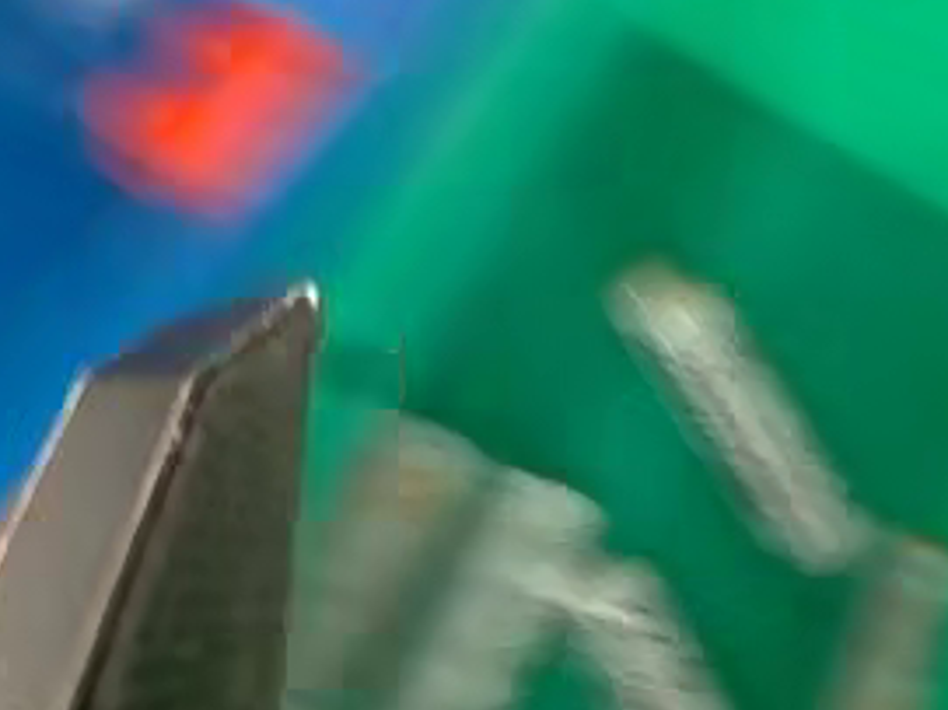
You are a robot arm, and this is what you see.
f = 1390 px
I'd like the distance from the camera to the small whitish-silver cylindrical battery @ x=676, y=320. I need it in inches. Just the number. 9.0
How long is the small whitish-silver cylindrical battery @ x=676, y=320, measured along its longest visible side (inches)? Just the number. 2.3
